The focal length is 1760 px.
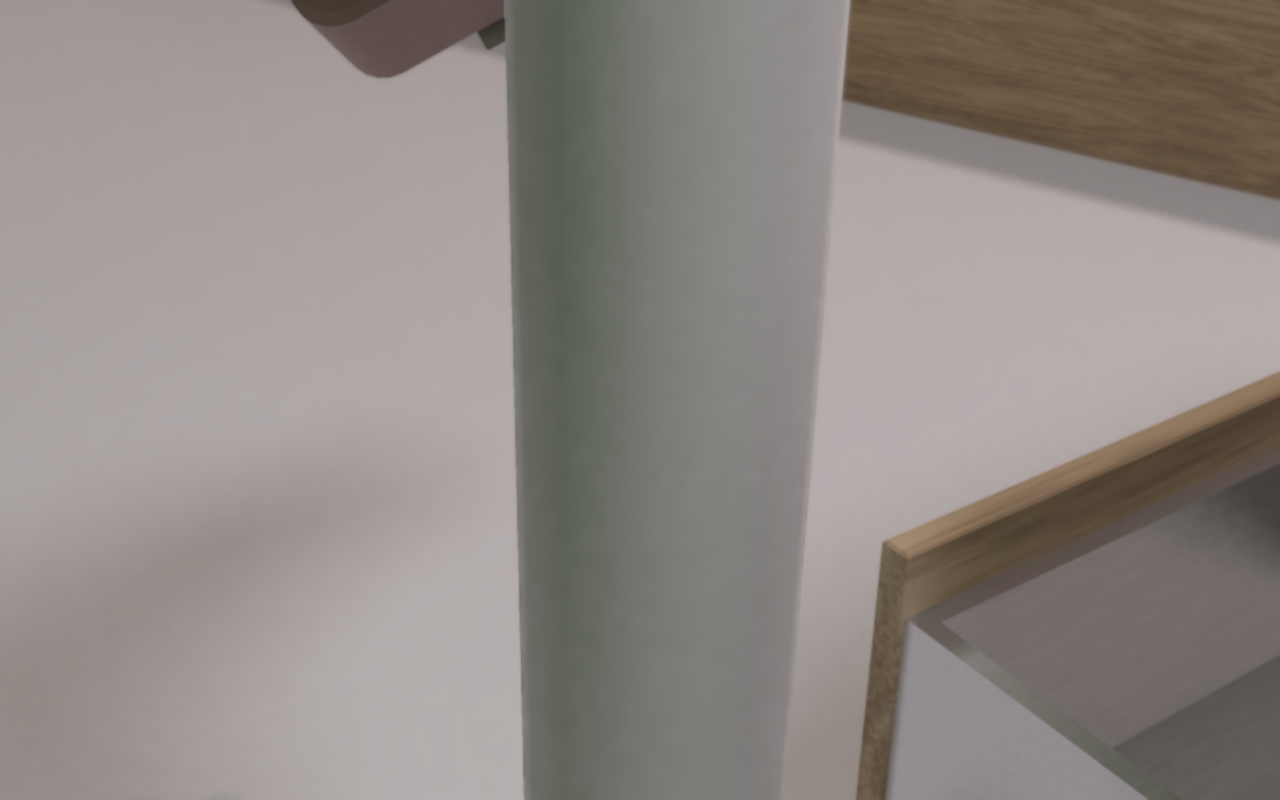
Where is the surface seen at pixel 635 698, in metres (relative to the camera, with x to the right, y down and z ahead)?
(-0.001, 0.053, 0.316)

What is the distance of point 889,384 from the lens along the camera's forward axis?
3.141ft

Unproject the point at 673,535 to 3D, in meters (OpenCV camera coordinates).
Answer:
(0.006, 0.023, 0.296)

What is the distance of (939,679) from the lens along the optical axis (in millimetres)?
566

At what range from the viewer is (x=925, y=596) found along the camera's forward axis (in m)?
0.57

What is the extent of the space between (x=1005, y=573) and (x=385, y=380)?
449mm

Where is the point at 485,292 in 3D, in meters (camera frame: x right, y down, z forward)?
(-0.092, -0.064, 1.044)

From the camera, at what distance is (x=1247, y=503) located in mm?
656

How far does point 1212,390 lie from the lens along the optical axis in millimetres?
957

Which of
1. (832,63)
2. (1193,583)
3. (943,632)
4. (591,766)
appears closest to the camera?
(832,63)

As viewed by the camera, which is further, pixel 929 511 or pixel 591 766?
pixel 929 511

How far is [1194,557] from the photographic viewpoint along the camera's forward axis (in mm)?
650

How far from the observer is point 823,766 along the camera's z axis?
0.69 m

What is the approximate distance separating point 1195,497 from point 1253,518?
0.04 m

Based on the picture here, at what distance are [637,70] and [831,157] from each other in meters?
0.04

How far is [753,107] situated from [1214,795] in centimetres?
48.1

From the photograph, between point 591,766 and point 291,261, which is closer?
point 591,766

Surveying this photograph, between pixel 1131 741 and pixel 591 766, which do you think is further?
pixel 1131 741

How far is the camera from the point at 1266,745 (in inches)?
26.71

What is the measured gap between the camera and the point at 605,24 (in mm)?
251

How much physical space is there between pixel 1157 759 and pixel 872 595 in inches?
6.32

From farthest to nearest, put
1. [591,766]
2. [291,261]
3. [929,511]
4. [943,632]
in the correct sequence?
[291,261]
[929,511]
[943,632]
[591,766]

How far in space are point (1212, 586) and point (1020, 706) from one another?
0.17 m
